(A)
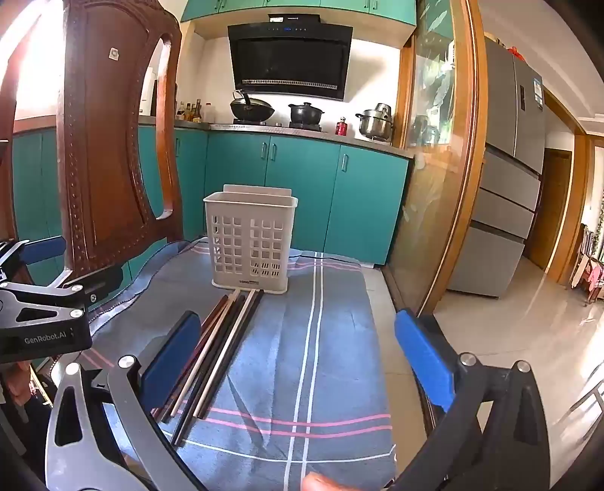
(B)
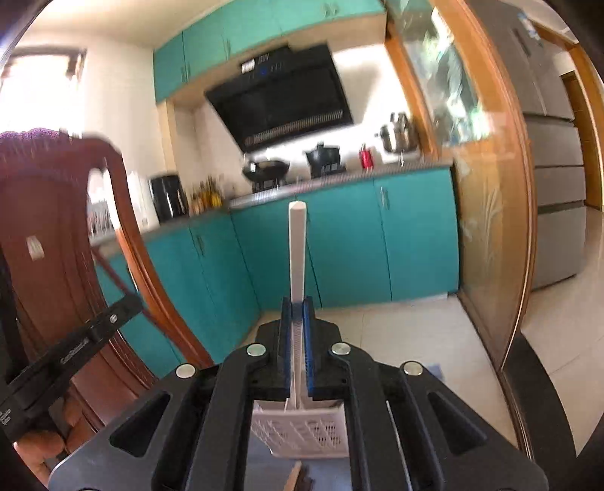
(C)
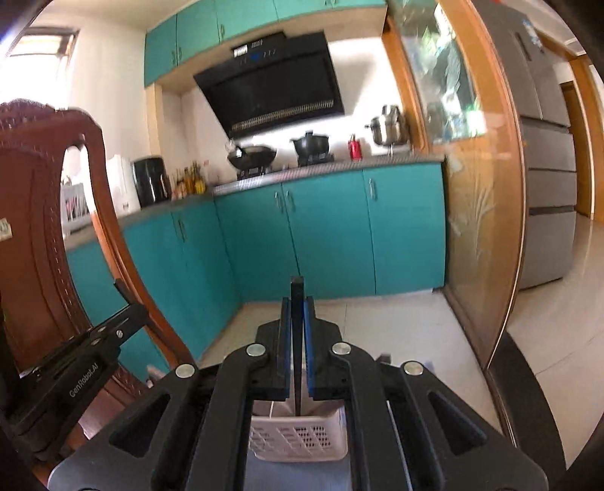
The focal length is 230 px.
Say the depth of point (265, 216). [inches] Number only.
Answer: 48.6
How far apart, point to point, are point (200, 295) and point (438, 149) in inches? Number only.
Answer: 57.7
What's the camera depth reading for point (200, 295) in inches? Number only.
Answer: 42.2
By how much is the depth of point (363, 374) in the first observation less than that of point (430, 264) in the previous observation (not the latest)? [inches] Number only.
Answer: 34.7
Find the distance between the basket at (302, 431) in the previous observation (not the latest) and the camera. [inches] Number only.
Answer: 8.2
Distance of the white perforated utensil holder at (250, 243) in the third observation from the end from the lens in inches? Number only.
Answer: 14.0
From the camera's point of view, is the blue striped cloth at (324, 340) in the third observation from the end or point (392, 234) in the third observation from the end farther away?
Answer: point (392, 234) in the third observation from the end
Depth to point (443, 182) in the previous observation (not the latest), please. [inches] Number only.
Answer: 38.2
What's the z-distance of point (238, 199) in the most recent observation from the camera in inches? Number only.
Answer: 48.6
